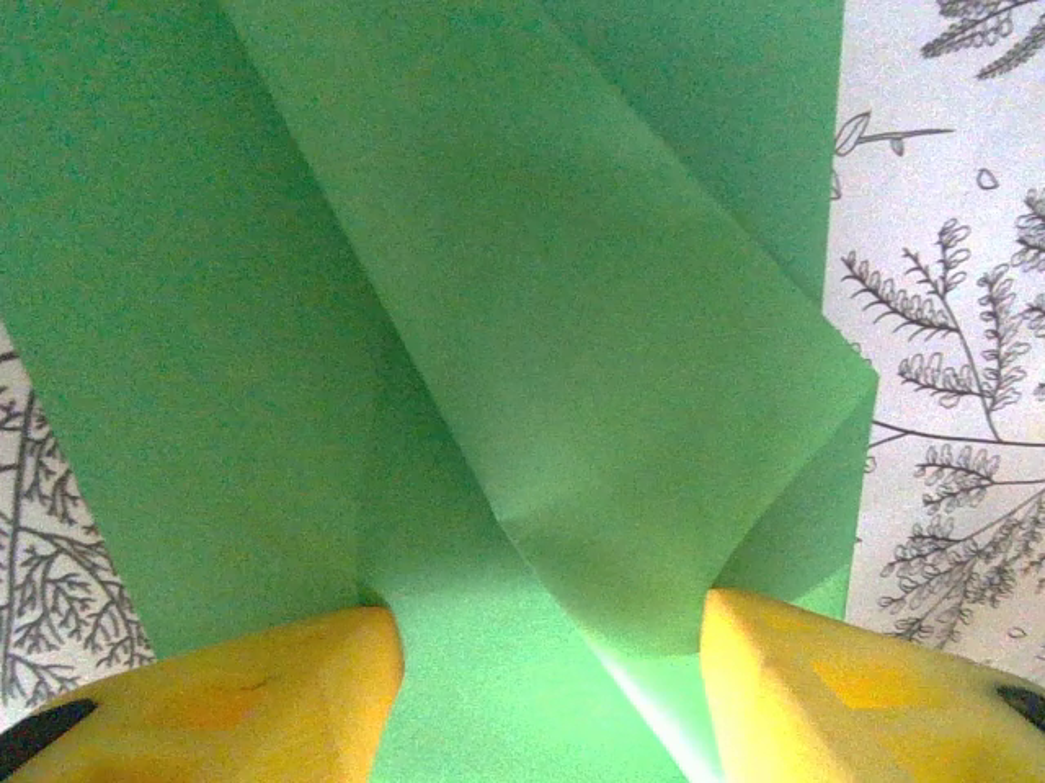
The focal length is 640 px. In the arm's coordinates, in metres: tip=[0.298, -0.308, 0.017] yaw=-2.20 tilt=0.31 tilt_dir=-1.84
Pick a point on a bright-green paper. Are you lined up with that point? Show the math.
Bright-green paper: pixel (655, 408)
Where the gripper would land: (534, 612)
Gap right in the image ≈ 0.016 m
Gap up in the image ≈ 0.032 m
Image right, in the arm's axes = (cos(yaw), sin(yaw)) = (cos(-2.20), sin(-2.20)) = (-0.589, -0.808)
Image up, in the arm's axes = (-sin(yaw), cos(yaw)) = (0.808, -0.589)
Move = gap right × image right + gap up × image up = 0.016 × (-0.589, -0.808) + 0.032 × (0.808, -0.589) = (0.016, -0.032) m
Goal = tip + move = (0.298, -0.308) + (0.016, -0.032) = (0.314, -0.340) m
Distance to move = √(0.016² + (-0.032)²) = 0.036 m
Lined up (within 0.02 m)? 0.036 ≥ 0.02, so no
